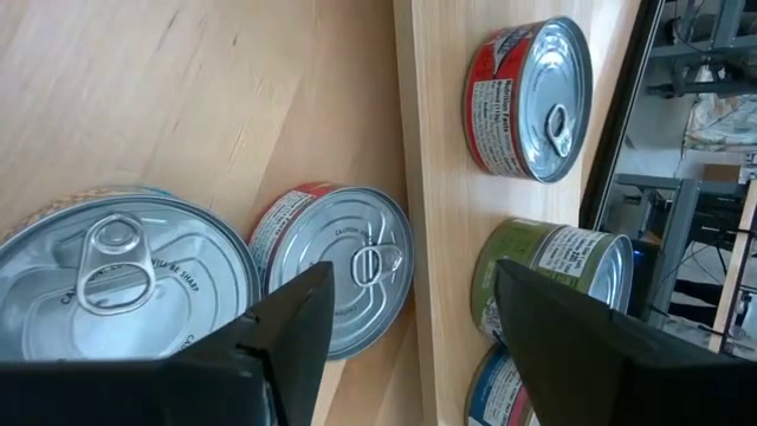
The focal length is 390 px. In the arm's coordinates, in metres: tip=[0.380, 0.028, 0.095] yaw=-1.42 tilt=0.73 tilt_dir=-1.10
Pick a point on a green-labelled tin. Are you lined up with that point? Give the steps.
Green-labelled tin: at (582, 256)
Spot straight below the gripper: (282, 233)
Error right in the image ~ 0.140 m
Error up in the image ~ -0.020 m
Image right, in the arm's axes = (cos(yaw), sin(yaw)) = (cos(-1.42), sin(-1.42)) = (0.150, -0.989)
Image up, in the arm's axes = (-sin(yaw), cos(yaw)) = (0.989, 0.150)
Move = error right * image right + error up * image up = 0.140 * (0.150, -0.989) + (-0.020) * (0.989, 0.150) = (0.001, -0.141) m
Goal = tip + move = (0.380, 0.028) + (0.001, -0.141) = (0.381, -0.113) m
Length of the move = sqrt(0.001**2 + (-0.141)**2) = 0.141 m
Lined up (within 0.02 m)? 0.141 >= 0.02, so no
